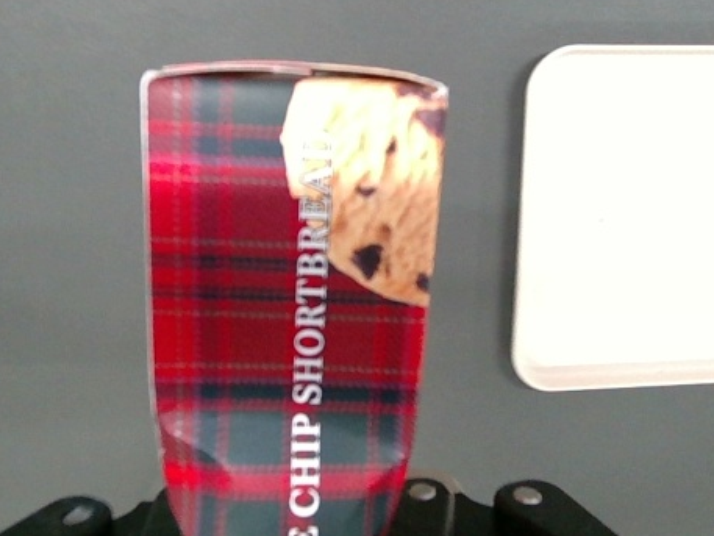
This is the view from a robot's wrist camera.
What's the depth to the spot at pixel (341, 17)?
A) 74.0 centimetres
B) 234.3 centimetres
C) 131.7 centimetres
D) 41.6 centimetres
D
What's the distance to the spot at pixel (649, 77) from the camera position?
A) 45.3 centimetres
B) 93.2 centimetres
C) 22.0 centimetres
D) 10.7 centimetres
A
please estimate depth for the spot at pixel (339, 532)
A) 21.8 centimetres
B) 5.5 centimetres
C) 13.8 centimetres
D) 8.7 centimetres
D
What's the camera depth reading for the spot at pixel (182, 199)?
A) 7.8 centimetres
B) 4.1 centimetres
A
